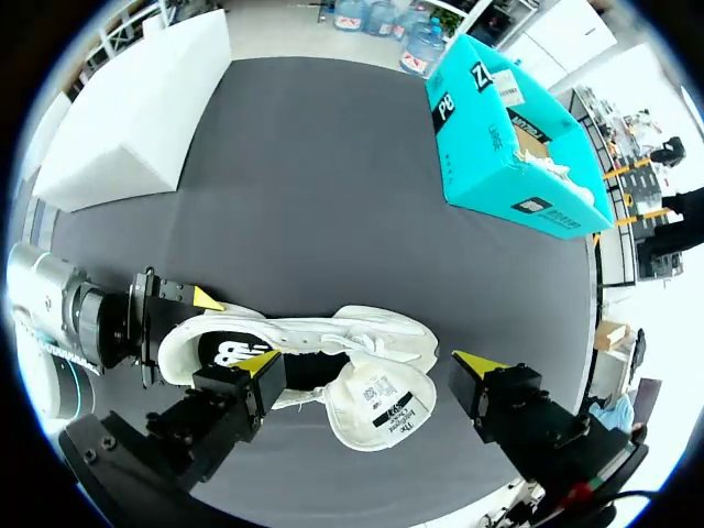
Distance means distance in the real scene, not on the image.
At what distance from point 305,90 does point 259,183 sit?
0.187 meters

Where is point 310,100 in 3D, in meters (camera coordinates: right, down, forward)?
(-0.091, -0.267, 0.284)

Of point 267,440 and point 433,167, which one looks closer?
point 267,440

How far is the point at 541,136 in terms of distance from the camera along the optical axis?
418mm

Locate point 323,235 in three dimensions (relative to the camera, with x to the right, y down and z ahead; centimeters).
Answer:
(-5.4, -4.2, 27.4)

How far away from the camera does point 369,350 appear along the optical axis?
201 millimetres

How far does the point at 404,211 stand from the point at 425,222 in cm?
3.4

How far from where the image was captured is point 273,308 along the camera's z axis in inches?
9.88

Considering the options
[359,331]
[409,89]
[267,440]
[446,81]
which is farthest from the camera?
[409,89]

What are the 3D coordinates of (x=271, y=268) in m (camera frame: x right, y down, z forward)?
(-0.114, -0.002, 0.254)

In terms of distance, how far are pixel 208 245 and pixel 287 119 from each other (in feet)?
0.691

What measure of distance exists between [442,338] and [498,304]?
0.124 meters

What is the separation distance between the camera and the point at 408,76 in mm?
343

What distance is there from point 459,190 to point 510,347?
285 mm

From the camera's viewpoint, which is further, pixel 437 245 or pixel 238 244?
pixel 437 245

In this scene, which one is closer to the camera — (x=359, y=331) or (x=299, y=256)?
(x=359, y=331)

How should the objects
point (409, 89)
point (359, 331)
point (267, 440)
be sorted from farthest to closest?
point (409, 89), point (267, 440), point (359, 331)

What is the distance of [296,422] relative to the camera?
242 mm

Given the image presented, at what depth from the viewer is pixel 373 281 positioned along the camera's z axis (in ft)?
0.936

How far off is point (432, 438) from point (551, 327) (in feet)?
1.147

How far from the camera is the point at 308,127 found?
11.00 inches

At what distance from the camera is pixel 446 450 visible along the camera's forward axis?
0.293 m

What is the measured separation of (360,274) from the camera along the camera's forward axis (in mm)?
282
